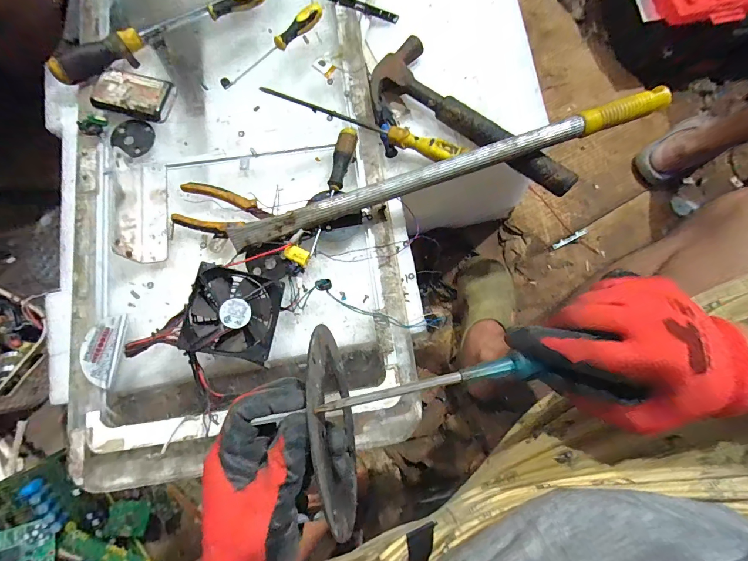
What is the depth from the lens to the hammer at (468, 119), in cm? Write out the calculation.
Edges: (394, 52), (561, 196)
True span across the line of sight ≈ 29.3 cm
Span in the image = √((561 - 394)² + (196 - 52)²) = 221 px
Focal length ≈ 350 px
Depth = focal length × true span / span in the image = 350 × 29.3 / 221 = 46.4 cm
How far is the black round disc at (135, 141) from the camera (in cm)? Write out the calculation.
Edges: (110, 139), (155, 139)
True span across the line of sight ≈ 6.1 cm
Span in the image = 155 - 110 = 45 px
Depth = focal length × true span / span in the image = 350 × 6.1 / 45 = 47.4 cm
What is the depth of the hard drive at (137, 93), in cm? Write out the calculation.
Edges: (93, 85), (171, 104)
True span across the line of sight ≈ 10.9 cm
Span in the image = √((171 - 93)² + (104 - 85)²) = 80 px
Depth = focal length × true span / span in the image = 350 × 10.9 / 80 = 47.7 cm
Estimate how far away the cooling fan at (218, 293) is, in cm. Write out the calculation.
Edges: (185, 306), (276, 327)
True span across the line of sight ≈ 10.4 cm
Span in the image = √((276 - 185)² + (327 - 306)²) = 93 px
Depth = focal length × true span / span in the image = 350 × 10.4 / 93 = 39.1 cm
